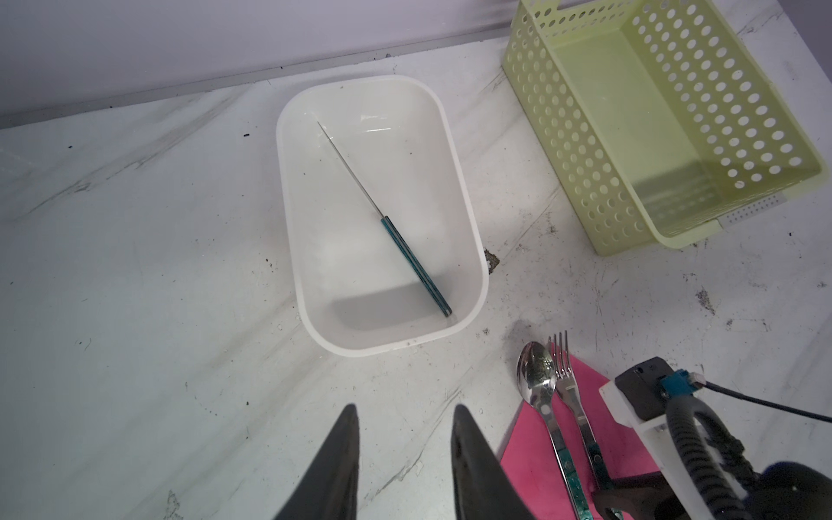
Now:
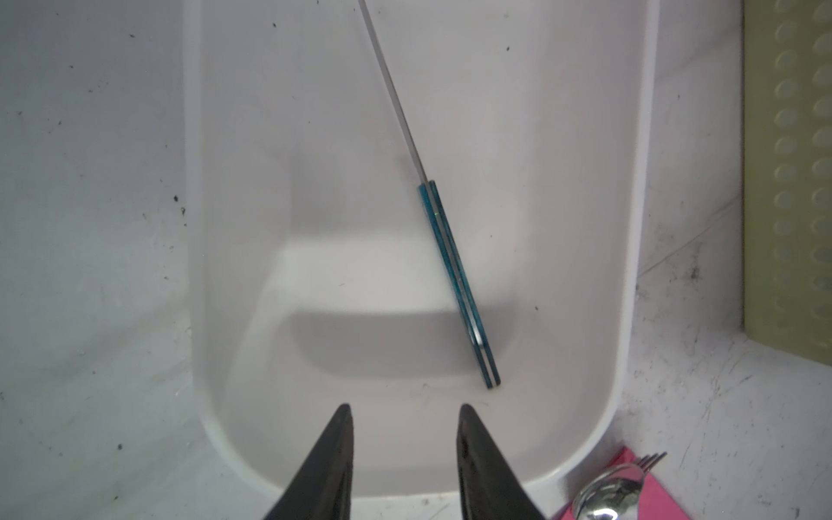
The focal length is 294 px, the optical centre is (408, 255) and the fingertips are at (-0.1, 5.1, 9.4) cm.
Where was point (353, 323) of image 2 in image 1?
[364, 300]
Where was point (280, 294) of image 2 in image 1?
[325, 292]
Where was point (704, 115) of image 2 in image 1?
[522, 152]
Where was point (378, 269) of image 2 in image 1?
[371, 269]
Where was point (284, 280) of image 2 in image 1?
[325, 284]
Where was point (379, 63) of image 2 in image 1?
[352, 176]
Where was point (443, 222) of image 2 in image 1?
[397, 235]
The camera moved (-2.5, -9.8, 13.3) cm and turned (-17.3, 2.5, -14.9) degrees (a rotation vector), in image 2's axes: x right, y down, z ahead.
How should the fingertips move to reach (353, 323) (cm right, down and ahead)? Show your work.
In image 1: (364, 300)
Lens distortion: small
Corrected for the turn = (364, 300) rotated by (17.3, -2.5, 14.9) degrees = (352, 197)
Shift in y = 197 − 323 = -126 px
Pixels from centre = 197 − 255 = -58 px
Depth = (focal length × move down − pixels from centre × move ahead) ÷ shift = (294 × (-9.8) − (-58) × 13.3) ÷ (-126) = (-2881.2 − (-771.4)) ÷ (-126) = -2109.8 ÷ (-126) = 16.7 cm
Right of the camera ≈ -3.1 cm
Down from the camera ≈ 3.6 cm
From the fingertips = (right, down, depth) − fingertips = (-3.1, 3.6, 16.7) − (-0.1, 5.1, 9.4) = (-3.0, -1.5, 7.3) cm
Would closing now pinch that exact spot? no
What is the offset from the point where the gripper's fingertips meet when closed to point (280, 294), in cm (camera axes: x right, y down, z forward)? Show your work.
In image 1: (325, 292)
Lens distortion: small
Corrected for the turn = (325, 292) rotated by (17.3, -2.5, 14.9) degrees = (314, 178)
Shift in y = 178 − 294 = -116 px
Pixels from centre = 178 − 255 = -77 px
Depth = (focal length × move down − pixels from centre × move ahead) ÷ shift = (294 × (-9.8) − (-77) × 13.3) ÷ (-116) = (-2881.2 − (-1024.1)) ÷ (-116) = -1857.1 ÷ (-116) = 16.0 cm
Right of the camera = (x − centre x) × depth ÷ focal length = (280 − 408) × 16.0 ÷ 294 = -7.0 cm
Down from the camera = (y − centre y) × depth ÷ focal length = (294 − 255) × 16.0 ÷ 294 = 2.1 cm
From the fingertips = (right, down, depth) − fingertips = (-7.0, 2.1, 16.0) − (-0.1, 5.1, 9.4) = (-6.9, -3.0, 6.6) cm
Would closing now pinch that exact spot? no
